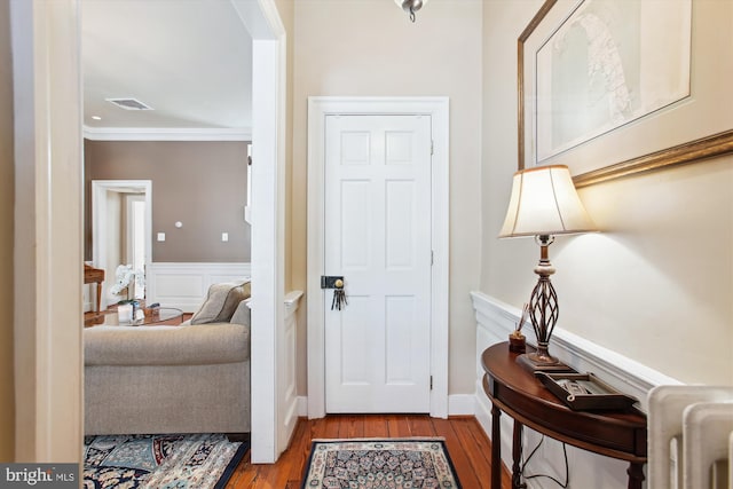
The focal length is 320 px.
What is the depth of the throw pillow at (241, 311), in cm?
182.1
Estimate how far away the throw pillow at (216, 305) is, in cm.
192.9
